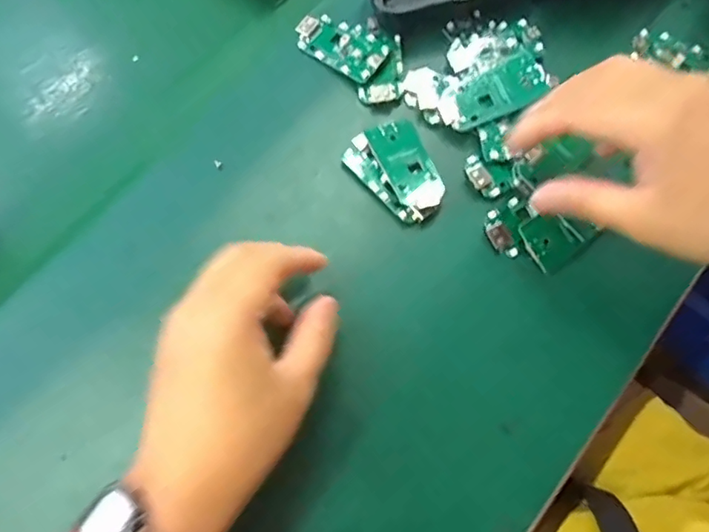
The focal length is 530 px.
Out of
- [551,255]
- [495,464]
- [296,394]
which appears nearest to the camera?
[296,394]

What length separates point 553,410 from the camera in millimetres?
340

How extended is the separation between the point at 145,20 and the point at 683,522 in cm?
76.8

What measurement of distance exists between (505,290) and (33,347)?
527 millimetres

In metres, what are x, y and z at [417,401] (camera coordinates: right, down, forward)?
(0.043, 0.093, 0.362)

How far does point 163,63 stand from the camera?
0.72 m

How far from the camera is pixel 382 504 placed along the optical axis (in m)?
0.34

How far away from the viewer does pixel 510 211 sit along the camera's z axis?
32.0 cm

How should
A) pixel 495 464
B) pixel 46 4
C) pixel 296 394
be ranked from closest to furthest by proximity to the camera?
pixel 296 394 < pixel 495 464 < pixel 46 4

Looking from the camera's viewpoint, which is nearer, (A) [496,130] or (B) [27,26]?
(A) [496,130]

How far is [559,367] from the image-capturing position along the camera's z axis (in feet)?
1.11

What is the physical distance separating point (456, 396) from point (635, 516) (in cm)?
13.2

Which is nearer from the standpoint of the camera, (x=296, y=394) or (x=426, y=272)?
(x=296, y=394)

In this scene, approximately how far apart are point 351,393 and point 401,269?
93 mm

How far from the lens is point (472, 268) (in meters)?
0.36

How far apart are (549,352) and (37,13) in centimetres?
71.1

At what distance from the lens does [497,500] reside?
1.109 ft

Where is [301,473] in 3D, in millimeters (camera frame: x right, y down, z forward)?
(-34, 133, 336)

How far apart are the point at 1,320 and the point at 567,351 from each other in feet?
1.86

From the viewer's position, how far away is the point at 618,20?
0.38 meters

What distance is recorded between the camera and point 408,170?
32.1 cm

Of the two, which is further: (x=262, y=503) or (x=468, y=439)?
(x=468, y=439)

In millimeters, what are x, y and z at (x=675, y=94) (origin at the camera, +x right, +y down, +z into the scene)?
(131, -70, 222)
